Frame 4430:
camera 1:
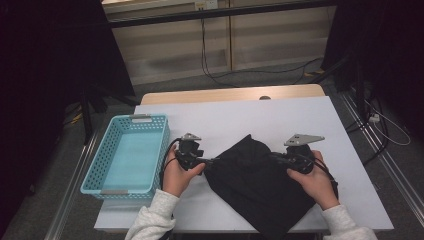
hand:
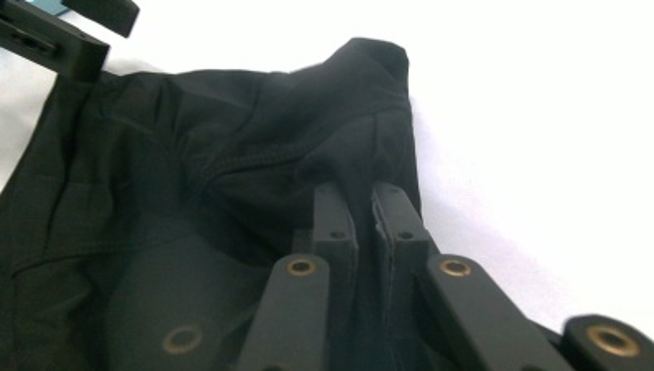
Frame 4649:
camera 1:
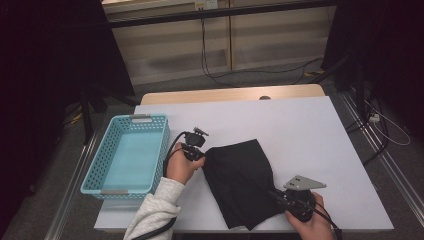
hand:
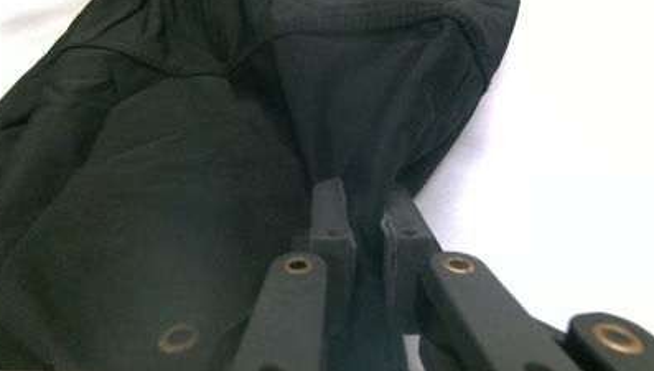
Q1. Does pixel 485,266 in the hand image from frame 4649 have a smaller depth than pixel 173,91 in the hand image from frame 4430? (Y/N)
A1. Y

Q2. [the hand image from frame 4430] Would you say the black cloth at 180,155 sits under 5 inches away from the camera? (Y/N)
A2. N

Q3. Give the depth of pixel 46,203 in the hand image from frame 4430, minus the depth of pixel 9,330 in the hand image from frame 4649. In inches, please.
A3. 1.7 inches

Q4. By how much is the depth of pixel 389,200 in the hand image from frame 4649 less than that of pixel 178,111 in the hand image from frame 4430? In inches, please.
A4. 4.0 inches

